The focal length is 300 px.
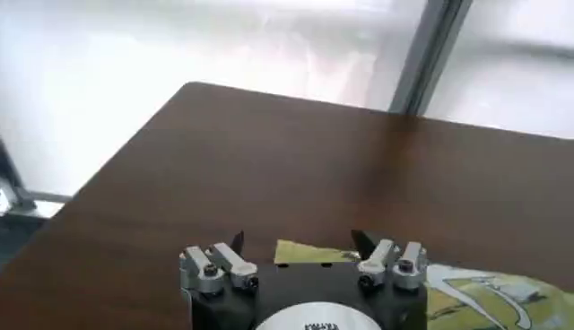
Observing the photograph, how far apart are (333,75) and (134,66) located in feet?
1.68

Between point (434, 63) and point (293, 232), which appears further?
point (434, 63)

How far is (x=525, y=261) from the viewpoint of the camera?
31.7 cm

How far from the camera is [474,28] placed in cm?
67.3

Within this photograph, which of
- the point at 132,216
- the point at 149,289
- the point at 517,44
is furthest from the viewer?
the point at 517,44

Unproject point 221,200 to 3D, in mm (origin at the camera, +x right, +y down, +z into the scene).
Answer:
(-75, 42, 350)

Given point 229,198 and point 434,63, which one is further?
point 434,63

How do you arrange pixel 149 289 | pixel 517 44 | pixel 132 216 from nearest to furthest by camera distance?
pixel 149 289 < pixel 132 216 < pixel 517 44

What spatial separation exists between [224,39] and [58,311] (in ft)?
2.09

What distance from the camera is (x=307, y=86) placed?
2.510 feet

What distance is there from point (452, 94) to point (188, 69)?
68.2cm

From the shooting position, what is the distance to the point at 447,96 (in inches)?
30.09

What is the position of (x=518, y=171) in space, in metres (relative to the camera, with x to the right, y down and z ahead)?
(0.366, 0.010, 0.459)

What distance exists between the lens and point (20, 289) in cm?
24.3

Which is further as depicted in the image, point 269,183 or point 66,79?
point 66,79

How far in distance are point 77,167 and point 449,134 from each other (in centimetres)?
106.1

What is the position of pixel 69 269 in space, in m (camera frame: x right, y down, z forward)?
(-0.191, 0.092, 0.261)

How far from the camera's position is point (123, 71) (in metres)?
0.77

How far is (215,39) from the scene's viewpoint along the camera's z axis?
2.335 feet

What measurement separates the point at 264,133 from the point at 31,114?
803 millimetres

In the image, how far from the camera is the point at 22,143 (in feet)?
3.02

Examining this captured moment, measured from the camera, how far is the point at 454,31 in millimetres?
683

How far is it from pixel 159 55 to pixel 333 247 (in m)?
0.67
